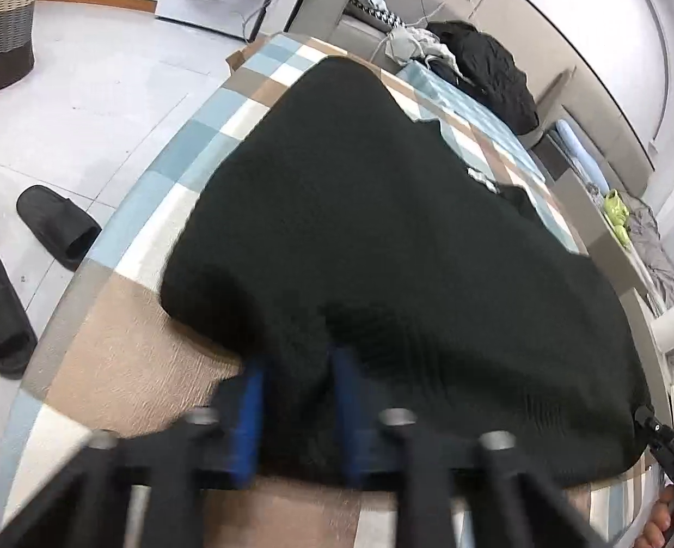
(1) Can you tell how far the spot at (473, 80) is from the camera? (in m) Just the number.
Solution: 1.612
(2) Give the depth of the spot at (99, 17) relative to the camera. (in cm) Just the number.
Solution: 121.4
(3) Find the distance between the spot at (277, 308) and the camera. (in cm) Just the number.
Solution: 12.1
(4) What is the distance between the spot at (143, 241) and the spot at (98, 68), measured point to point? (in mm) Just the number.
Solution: 1530
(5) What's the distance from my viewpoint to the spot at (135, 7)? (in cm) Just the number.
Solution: 138.5
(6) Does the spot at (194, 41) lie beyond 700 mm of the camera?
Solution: yes
